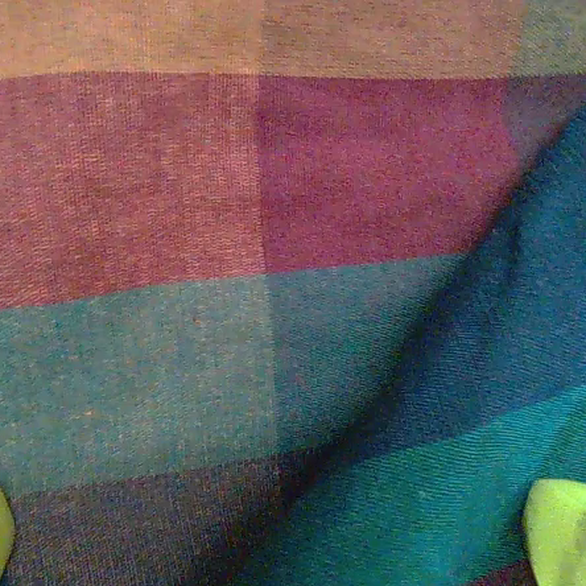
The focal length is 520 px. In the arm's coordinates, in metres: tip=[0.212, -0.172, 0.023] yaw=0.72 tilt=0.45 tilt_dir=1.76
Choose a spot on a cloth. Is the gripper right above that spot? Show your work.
Cloth: pixel (145, 238)
Where the gripper would land: (253, 492)
Error right in the picture ≈ -0.020 m
Error up in the picture ≈ 0.049 m
Picture right, in the arm's axes = (cos(yaw), sin(yaw)) = (cos(0.72), sin(0.72)) = (0.752, 0.659)
Picture up, in the arm's axes = (-sin(yaw), cos(yaw)) = (-0.659, 0.752)
Move = error right × picture right + error up × picture up = -0.020 × (0.752, 0.659) + 0.049 × (-0.659, 0.752) = (-0.047, 0.024) m
New position = tip + move = (0.212, -0.172) + (-0.047, 0.024) = (0.165, -0.148) m
Distance to move = √((-0.047)² + 0.024²) = 0.053 m
Lined up (within 0.02 m)? 0.053 ≥ 0.02, so no
